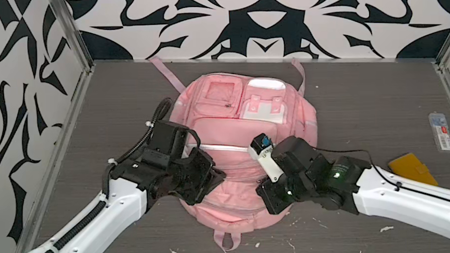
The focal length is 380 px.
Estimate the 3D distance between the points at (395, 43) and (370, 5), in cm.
18.9
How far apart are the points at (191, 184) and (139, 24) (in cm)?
65.2
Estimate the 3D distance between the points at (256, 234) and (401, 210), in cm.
42.1
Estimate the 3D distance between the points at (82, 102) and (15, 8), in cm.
35.1
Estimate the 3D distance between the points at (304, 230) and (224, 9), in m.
0.67
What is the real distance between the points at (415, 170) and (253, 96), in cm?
46.1
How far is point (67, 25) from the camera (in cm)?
114.1
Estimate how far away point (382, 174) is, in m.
0.56
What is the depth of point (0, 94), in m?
0.87
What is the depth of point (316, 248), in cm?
86.1
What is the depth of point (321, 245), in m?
0.87
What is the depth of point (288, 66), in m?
1.25
